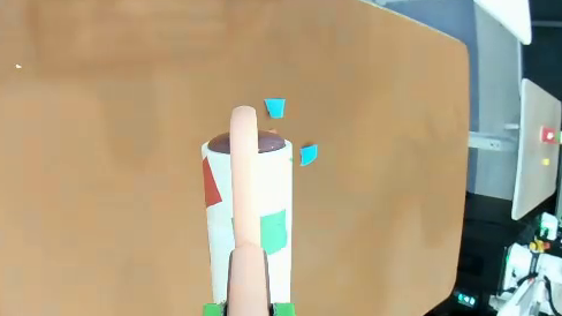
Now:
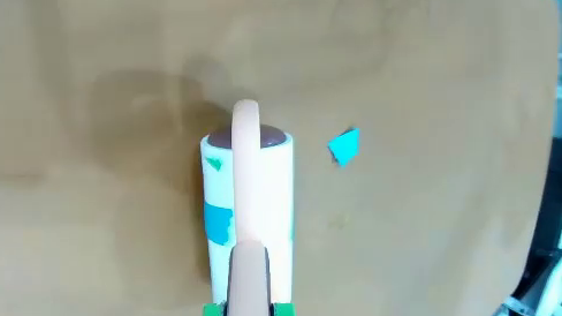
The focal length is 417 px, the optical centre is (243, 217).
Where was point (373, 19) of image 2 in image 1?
[299, 34]
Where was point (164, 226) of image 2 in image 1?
[172, 124]
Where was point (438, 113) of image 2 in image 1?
[349, 104]
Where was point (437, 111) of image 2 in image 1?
[348, 103]
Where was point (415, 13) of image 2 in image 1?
[328, 35]
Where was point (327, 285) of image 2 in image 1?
hidden
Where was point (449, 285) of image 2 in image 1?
[376, 255]
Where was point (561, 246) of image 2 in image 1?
[505, 286]
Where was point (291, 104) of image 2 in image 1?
[247, 73]
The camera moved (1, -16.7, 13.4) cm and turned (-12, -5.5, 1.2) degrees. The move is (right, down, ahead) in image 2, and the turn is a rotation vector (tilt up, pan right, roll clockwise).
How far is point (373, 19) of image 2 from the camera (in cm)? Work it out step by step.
Same point in image 1: (299, 34)
Lens distortion: too large to triangulate
Depth by eye: about 26.2 cm
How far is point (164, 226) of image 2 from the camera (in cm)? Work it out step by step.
Same point in image 1: (172, 124)
Lens distortion: small
With the camera's turn undone = (172, 124) rotated by (12, 5.5, -1.2) degrees = (206, 29)
Shift in y = 29 - 226 = -197 px
Pixels from centre = 29 - 217 = -188 px
Depth = (focal length * move down - pixels from centre * move ahead) / shift = (417 * (-16.7) - (-188) * 13.4) / (-197) = (-6963.9 - (-2519.2)) / (-197) = -4444.7 / (-197) = 22.6 cm
